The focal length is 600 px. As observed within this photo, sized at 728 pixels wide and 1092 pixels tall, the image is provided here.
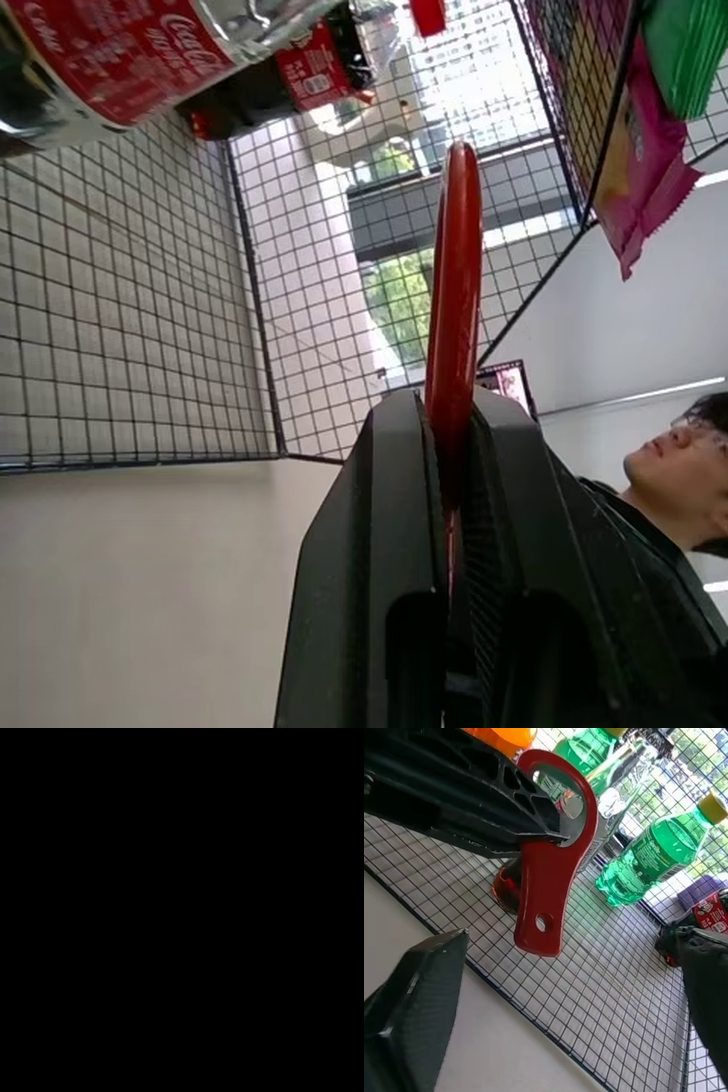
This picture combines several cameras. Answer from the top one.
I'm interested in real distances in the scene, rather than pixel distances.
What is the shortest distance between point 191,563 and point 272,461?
103 mm

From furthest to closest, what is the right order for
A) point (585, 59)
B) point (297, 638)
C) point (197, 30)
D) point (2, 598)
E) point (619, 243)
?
point (619, 243) → point (585, 59) → point (2, 598) → point (197, 30) → point (297, 638)

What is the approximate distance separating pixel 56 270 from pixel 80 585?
0.353ft

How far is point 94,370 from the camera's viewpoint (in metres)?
0.222

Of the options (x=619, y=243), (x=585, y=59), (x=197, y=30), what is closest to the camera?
(x=197, y=30)

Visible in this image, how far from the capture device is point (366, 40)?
31.3 centimetres

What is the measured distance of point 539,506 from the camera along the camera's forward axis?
0.065 metres

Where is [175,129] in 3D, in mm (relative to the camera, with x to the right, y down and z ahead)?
(-103, -128, 331)

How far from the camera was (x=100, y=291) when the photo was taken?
0.236m

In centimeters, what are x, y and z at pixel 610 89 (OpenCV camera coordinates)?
(8.9, -10.0, 21.4)

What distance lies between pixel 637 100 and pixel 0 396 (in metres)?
0.219

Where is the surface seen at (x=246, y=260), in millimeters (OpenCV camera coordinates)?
(-74, -65, 380)

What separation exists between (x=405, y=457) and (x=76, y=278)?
192mm

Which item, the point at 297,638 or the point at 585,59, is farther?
the point at 585,59

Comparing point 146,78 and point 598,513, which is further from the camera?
point 146,78

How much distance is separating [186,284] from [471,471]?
25.2 cm

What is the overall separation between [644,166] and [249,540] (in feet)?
0.787

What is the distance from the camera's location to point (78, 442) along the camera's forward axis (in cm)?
20.6

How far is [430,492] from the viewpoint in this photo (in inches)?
2.73

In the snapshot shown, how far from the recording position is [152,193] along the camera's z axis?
0.291 metres

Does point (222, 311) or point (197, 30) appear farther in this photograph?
point (222, 311)

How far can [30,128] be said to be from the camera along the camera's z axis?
130mm

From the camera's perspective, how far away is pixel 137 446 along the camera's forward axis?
23.5cm
